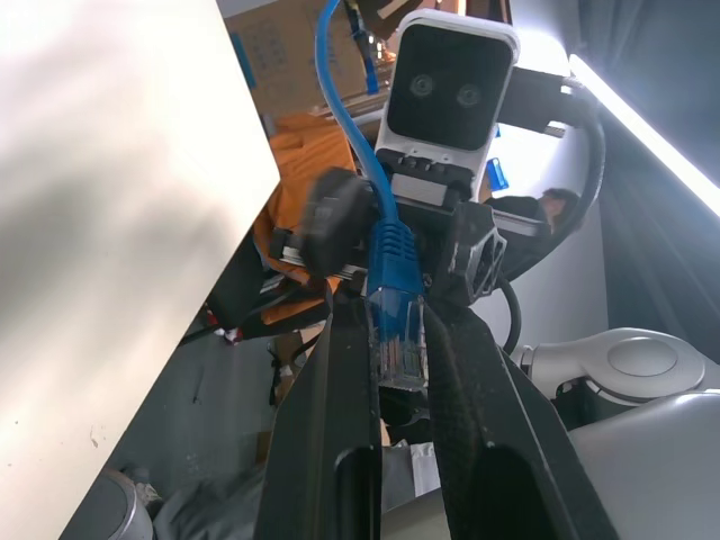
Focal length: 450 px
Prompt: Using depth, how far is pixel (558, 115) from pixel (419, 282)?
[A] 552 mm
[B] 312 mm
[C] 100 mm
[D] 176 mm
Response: C

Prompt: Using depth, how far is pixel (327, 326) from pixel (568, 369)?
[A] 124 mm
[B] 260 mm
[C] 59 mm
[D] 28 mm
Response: B

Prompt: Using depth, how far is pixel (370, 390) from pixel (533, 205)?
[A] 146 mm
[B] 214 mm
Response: A

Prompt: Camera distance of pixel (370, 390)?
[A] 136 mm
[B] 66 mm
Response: B

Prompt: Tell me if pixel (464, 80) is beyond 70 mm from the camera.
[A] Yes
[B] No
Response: A

